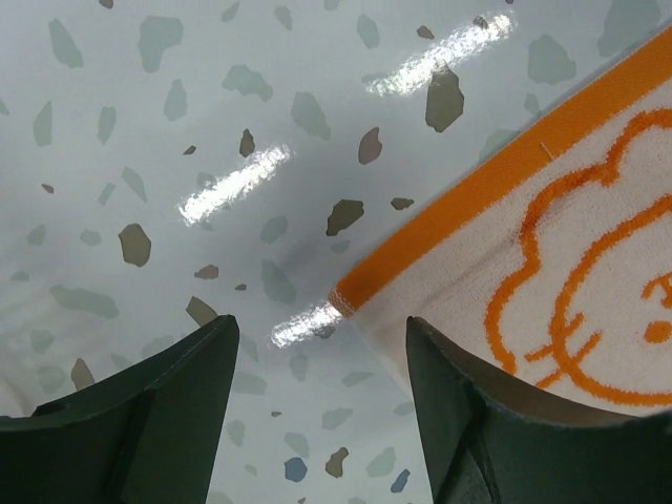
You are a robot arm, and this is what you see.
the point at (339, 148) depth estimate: 0.159 meters
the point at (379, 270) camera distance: 0.173 meters
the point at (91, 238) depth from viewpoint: 0.176 meters
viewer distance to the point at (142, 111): 0.159 meters
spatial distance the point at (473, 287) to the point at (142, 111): 0.151 meters
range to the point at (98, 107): 0.159 meters
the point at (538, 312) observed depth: 0.175 meters
